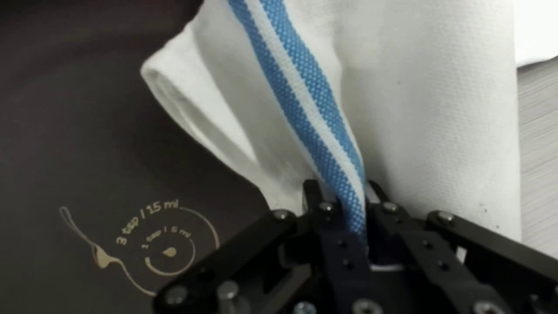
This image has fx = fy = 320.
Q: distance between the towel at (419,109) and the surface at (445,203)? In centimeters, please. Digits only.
4.1

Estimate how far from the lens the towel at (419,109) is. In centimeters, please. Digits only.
13.2

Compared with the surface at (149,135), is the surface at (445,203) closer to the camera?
Yes.

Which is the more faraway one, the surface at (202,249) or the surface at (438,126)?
surface at (202,249)

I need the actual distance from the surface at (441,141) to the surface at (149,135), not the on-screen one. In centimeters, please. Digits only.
14.2

